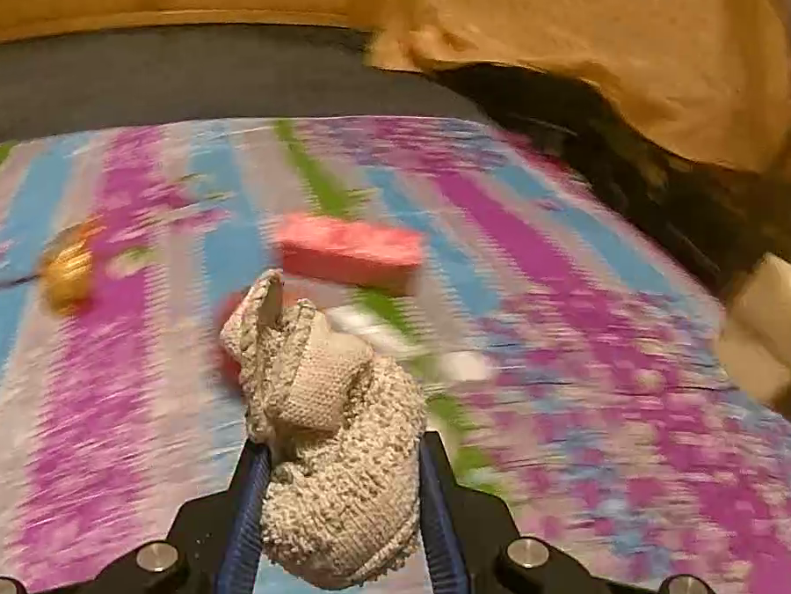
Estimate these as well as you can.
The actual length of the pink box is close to 13.5 centimetres.
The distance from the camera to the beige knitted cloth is 11.1 centimetres.
